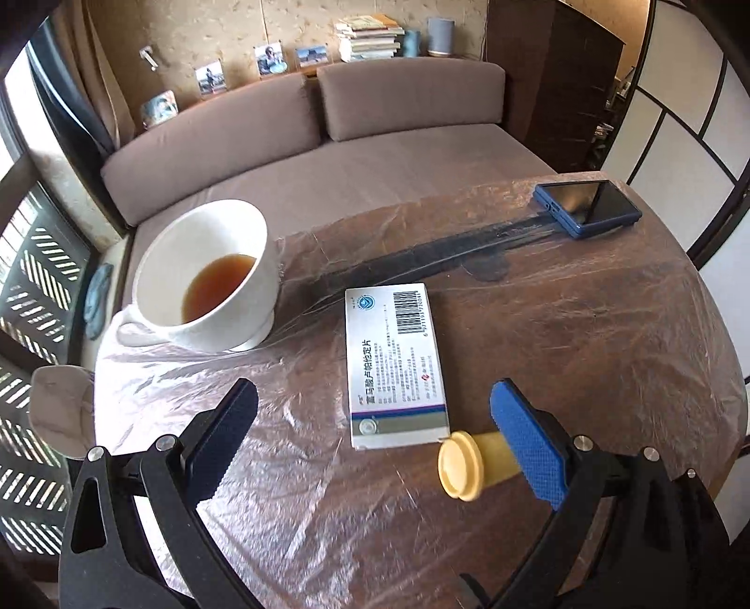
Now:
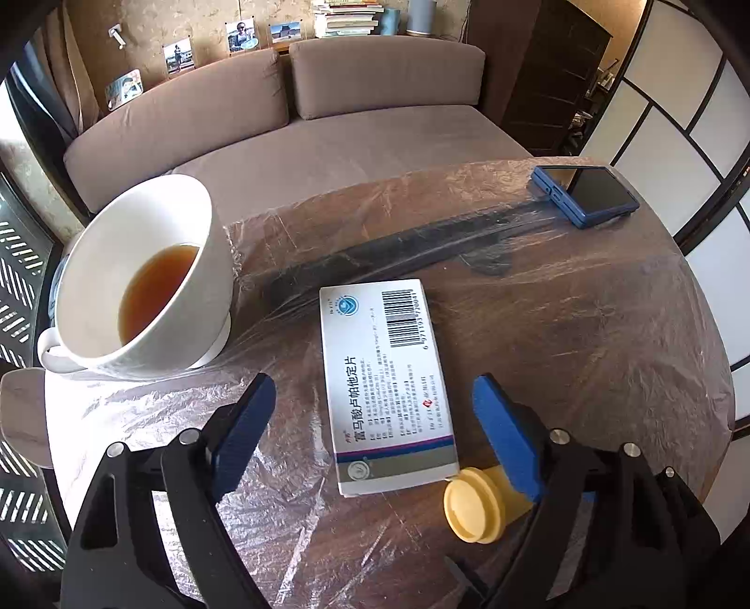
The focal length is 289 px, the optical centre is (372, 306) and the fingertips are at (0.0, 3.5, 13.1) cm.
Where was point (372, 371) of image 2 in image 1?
[383, 351]
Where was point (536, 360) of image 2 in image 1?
[526, 352]
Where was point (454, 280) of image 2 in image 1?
[456, 285]
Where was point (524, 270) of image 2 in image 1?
[519, 276]
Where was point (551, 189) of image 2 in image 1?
[550, 204]
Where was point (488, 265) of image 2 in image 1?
[486, 272]
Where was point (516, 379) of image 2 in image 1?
[507, 366]
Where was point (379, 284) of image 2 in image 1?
[392, 286]
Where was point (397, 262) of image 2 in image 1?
[409, 271]
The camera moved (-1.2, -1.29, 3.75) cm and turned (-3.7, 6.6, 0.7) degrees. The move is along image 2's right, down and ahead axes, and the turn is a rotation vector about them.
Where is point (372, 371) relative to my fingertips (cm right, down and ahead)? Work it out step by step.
In image 1: (383, 351)
Lens distortion: small
Without the rotation = (383, 351) rotated by (3.7, -6.6, -0.7) degrees = (350, 332)
Disparity in y = 332 - 371 = -39 px
Pixels from centre = 332 - 306 = 26 px
Depth = (focal length * move down - pixels from centre * move ahead) / disparity = (289 * (-1.29) - 26 * 3.75) / (-39) = (-372.81 - 97.5) / (-39) = -470.31 / (-39) = 12.1 cm
Right of the camera = (x - centre x) * depth / focal length = (372 - 372) * 12.1 / 289 = 0.0 cm
Down from the camera = (y - centre y) * depth / focal length = (371 - 306) * 12.1 / 289 = 2.7 cm
Offset = (right, down, depth) - fingertips = (0.0, 2.7, 12.1) - (0.0, 3.5, 13.1) = (0.0, -0.8, -1.0) cm
Between the fingers? yes
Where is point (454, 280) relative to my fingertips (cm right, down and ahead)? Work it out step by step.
In image 1: (456, 285)
Lens distortion: small
Without the rotation = (456, 285) rotated by (3.7, -6.6, -0.7) degrees = (421, 266)
Disparity in x = 421 - 454 = -33 px
Pixels from centre = 421 - 372 = 49 px
Depth = (focal length * move right - pixels from centre * move ahead) / disparity = (289 * (-1.2) - 49 * 3.75) / (-33) = (-346.8 - 183.75) / (-33) = -530.55 / (-33) = 16.1 cm
Right of the camera ≈ 4.8 cm
Down from the camera ≈ -1.5 cm
Offset = (right, down, depth) - fingertips = (4.8, -1.5, 16.1) - (0.0, 3.5, 13.1) = (4.8, -5.0, 3.0) cm
Between the fingers? no
